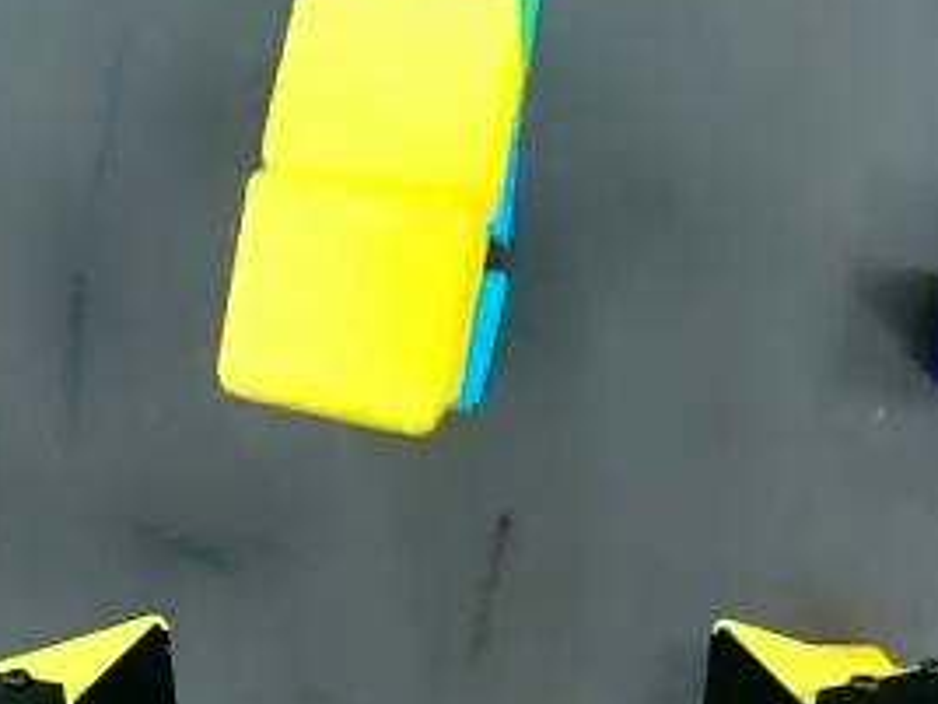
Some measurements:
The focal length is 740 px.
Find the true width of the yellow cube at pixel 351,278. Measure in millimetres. Around 33 mm
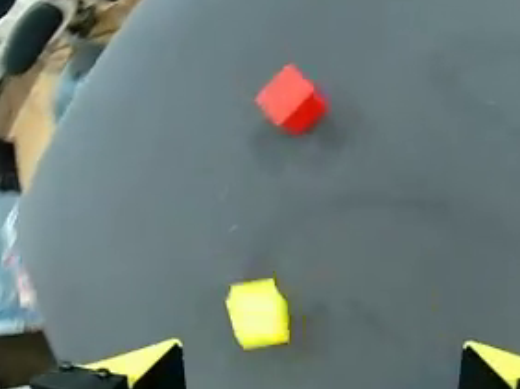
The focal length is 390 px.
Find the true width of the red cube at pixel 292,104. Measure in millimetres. Around 42 mm
